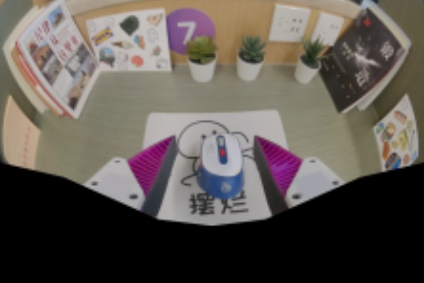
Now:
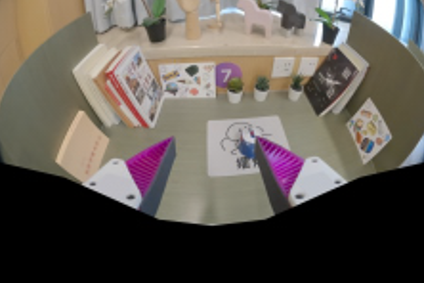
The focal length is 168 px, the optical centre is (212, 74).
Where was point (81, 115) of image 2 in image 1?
[9, 101]
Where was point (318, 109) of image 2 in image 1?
[340, 102]
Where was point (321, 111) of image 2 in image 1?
[346, 106]
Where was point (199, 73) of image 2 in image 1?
[141, 29]
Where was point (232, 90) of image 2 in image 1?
[194, 60]
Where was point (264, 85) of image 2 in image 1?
[255, 52]
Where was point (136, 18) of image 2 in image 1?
out of view
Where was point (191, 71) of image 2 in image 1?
[129, 27]
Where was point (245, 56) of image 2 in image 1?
out of view
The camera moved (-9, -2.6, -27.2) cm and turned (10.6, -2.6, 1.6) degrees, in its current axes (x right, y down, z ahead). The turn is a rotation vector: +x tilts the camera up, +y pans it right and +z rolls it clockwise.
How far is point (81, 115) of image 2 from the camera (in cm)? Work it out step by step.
Same point in image 1: (9, 101)
Lens distortion: too large to triangulate
Depth by eye ≈ 38.7 cm
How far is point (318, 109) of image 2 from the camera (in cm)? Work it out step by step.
Same point in image 1: (340, 102)
Lens distortion: too large to triangulate
Depth by eye ≈ 54.9 cm
